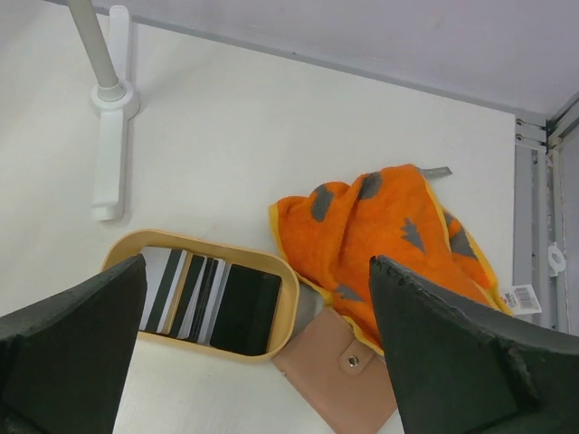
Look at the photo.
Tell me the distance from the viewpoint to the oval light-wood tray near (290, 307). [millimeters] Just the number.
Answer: 386
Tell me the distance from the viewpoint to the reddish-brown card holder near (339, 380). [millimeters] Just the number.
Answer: 353
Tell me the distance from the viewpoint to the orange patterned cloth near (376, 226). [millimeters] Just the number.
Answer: 406
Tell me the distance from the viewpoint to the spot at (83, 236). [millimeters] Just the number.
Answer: 419
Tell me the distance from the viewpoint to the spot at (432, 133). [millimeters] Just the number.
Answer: 529
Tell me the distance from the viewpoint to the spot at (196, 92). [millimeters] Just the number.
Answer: 538
